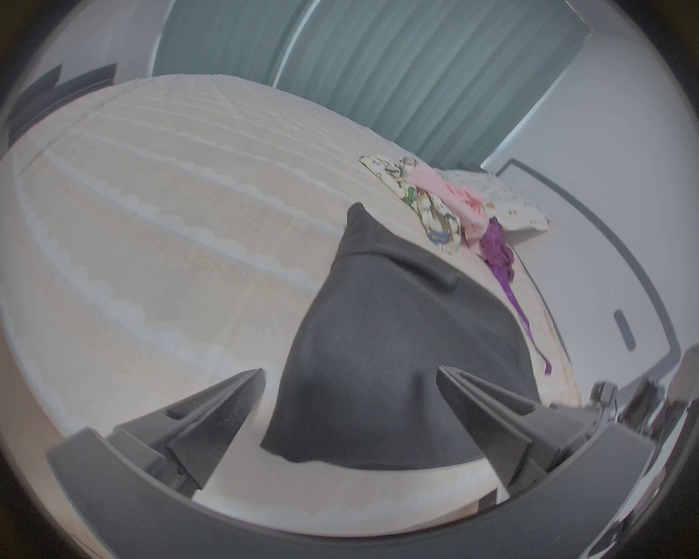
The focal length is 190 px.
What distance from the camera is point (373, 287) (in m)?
0.13

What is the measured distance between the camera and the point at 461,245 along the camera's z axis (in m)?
0.39

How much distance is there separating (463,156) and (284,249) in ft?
6.06

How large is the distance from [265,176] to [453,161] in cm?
176.5

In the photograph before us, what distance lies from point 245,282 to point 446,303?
17.0 cm

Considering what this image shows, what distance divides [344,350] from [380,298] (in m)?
0.04

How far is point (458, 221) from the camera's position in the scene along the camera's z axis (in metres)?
0.31

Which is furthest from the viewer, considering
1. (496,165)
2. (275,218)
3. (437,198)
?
(496,165)

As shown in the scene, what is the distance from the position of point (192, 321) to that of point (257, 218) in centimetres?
10.5

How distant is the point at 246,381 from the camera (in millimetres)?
72

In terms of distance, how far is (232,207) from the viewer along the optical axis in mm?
148

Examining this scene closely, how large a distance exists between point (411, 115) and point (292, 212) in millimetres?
1577

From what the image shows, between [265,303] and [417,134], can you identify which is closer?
[265,303]

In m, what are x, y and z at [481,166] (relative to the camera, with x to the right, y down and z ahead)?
(1.121, -0.955, 1.236)

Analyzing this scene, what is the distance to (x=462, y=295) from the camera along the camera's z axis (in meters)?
0.20

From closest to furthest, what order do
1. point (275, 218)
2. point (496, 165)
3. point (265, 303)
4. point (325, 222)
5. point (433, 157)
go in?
point (265, 303)
point (275, 218)
point (325, 222)
point (496, 165)
point (433, 157)

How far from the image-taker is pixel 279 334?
0.358ft

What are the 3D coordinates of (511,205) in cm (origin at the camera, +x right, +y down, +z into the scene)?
(76.9, -35.0, 68.5)

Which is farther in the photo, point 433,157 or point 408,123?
point 433,157

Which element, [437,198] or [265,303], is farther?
[437,198]

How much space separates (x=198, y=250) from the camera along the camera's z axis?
0.11m

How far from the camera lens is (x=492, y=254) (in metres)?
0.39

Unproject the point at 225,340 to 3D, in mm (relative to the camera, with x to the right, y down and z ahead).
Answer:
(-69, 34, 91)
